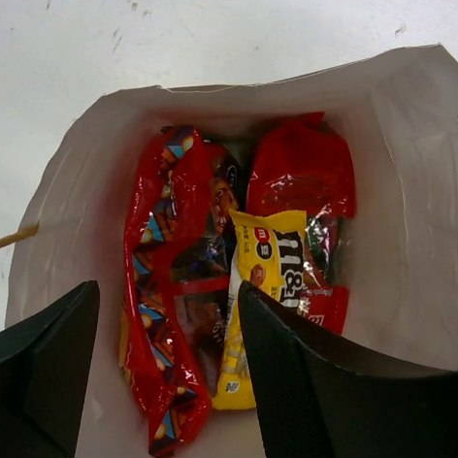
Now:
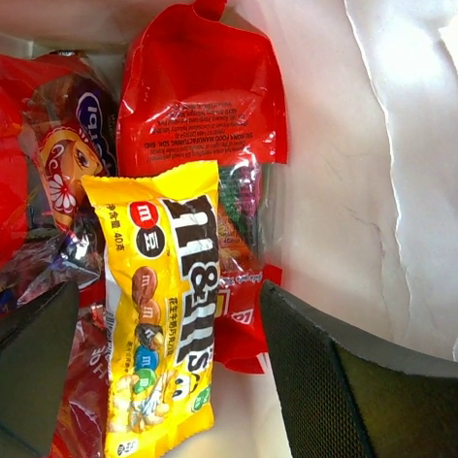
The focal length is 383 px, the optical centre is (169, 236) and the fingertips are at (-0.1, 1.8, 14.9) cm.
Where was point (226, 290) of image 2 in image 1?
[307, 297]
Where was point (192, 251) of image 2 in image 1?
[287, 262]
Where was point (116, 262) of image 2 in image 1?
[243, 259]
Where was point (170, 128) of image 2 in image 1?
[280, 189]
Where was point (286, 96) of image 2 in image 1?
[355, 176]
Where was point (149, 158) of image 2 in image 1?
[265, 205]
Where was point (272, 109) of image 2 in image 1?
[345, 182]
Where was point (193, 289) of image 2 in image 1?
[286, 285]
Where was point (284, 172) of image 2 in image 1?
[351, 223]
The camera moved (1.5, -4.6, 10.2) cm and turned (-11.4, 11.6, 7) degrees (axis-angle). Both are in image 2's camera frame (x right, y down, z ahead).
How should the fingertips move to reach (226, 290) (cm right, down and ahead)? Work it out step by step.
In image 1: (307, 297)
Lens distortion: small
With the camera's turn undone = (307, 297) rotated by (11.4, -11.6, -7) degrees = (225, 207)
Disparity in y = 207 - 290 = -83 px
Pixels from centre = 207 - 236 = -29 px
Depth = (focal length * move down - pixels from centre * move ahead) / disparity = (383 * (-4.6) - (-29) * 10.2) / (-83) = (-1761.8 - (-295.8)) / (-83) = -1466 / (-83) = 17.7 cm
Right of the camera = (x - centre x) * depth / focal length = (226 - 169) * 17.7 / 383 = 2.6 cm
Down from the camera = (y - centre y) * depth / focal length = (290 - 236) * 17.7 / 383 = 2.5 cm
From the fingertips = (right, down, depth) - fingertips = (2.6, 2.5, 17.7) - (-0.1, 1.8, 14.9) = (2.7, 0.7, 2.8) cm
Between the fingers? no
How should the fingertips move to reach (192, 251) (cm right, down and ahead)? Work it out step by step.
In image 1: (287, 262)
Lens distortion: small
With the camera's turn undone = (287, 262) rotated by (11.4, -11.6, -7) degrees = (204, 176)
Disparity in y = 176 - 251 = -75 px
Pixels from centre = 176 - 236 = -60 px
Depth = (focal length * move down - pixels from centre * move ahead) / disparity = (383 * (-4.6) - (-60) * 10.2) / (-75) = (-1761.8 - (-612)) / (-75) = -1149.8 / (-75) = 15.3 cm
Right of the camera = (x - centre x) * depth / focal length = (192 - 169) * 15.3 / 383 = 0.9 cm
Down from the camera = (y - centre y) * depth / focal length = (251 - 236) * 15.3 / 383 = 0.6 cm
From the fingertips = (right, down, depth) - fingertips = (0.9, 0.6, 15.3) - (-0.1, 1.8, 14.9) = (1.0, -1.2, 0.4) cm
Between the fingers? maybe
